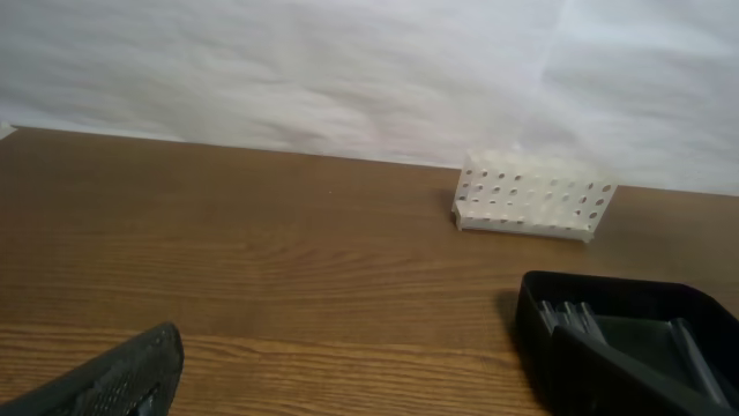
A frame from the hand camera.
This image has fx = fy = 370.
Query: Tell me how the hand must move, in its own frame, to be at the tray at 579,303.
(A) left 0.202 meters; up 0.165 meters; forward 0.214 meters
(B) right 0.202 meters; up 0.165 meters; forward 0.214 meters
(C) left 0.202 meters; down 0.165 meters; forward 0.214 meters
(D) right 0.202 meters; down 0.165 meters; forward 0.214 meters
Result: (D) right 0.202 meters; down 0.165 meters; forward 0.214 meters
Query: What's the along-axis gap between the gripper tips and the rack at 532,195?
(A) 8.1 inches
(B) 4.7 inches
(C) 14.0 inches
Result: (C) 14.0 inches
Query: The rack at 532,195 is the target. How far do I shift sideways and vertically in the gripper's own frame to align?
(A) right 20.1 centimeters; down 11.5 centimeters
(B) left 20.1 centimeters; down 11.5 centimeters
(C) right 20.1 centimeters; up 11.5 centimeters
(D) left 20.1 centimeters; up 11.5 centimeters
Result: (A) right 20.1 centimeters; down 11.5 centimeters
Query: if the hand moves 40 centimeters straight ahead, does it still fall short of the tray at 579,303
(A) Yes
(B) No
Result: (B) No
